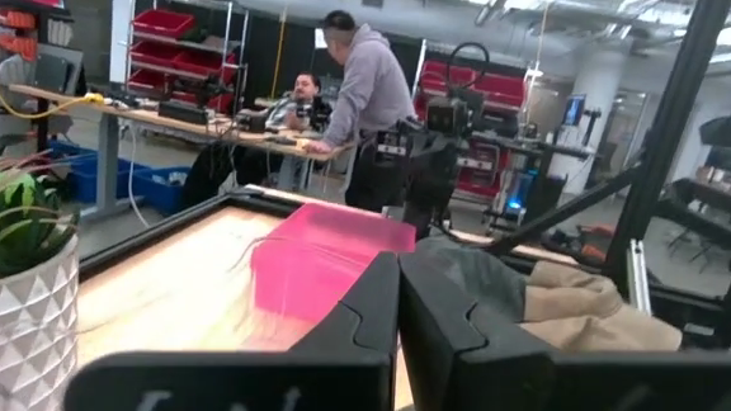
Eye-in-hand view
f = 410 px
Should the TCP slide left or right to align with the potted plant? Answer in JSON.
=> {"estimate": "left"}
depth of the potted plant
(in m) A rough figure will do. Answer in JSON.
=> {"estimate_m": 0.24}
